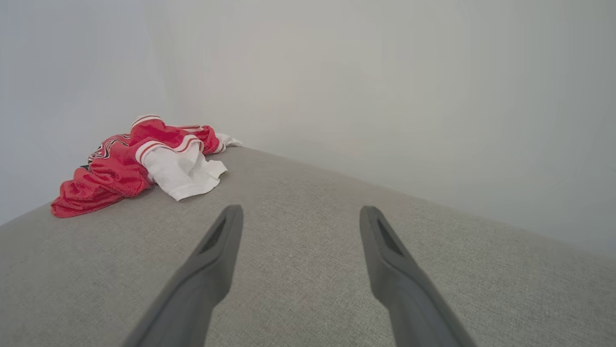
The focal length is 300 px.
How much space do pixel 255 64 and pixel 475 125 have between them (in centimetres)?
47.6

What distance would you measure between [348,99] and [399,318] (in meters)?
0.544

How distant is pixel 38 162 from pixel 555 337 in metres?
1.079

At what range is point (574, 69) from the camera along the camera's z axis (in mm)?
379

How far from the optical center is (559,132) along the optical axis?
41.5 centimetres

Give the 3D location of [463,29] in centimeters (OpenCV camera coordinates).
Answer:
(22.1, -20.5, 43.2)

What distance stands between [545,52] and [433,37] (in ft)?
0.478

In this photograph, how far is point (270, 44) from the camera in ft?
2.105

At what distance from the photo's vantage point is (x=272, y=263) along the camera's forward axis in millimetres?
274

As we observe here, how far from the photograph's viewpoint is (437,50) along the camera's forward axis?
46.1cm

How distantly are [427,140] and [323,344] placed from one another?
0.419 m

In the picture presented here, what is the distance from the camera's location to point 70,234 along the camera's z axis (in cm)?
35.3

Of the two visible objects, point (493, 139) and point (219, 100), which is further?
point (219, 100)

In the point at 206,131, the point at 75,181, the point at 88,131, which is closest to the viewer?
the point at 75,181

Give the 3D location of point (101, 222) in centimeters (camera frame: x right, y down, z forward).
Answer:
(-26.4, 6.3, 36.5)

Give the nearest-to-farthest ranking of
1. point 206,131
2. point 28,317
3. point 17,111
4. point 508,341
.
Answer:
point 508,341 → point 28,317 → point 206,131 → point 17,111

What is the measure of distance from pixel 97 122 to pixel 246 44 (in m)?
0.543

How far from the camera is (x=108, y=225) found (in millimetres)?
358

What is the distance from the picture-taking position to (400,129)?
54.7 cm

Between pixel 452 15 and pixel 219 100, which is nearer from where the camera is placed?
pixel 452 15

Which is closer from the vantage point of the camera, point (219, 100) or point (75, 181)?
point (75, 181)

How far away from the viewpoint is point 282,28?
608mm

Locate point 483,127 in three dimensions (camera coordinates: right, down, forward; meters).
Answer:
(0.271, -0.071, 0.468)
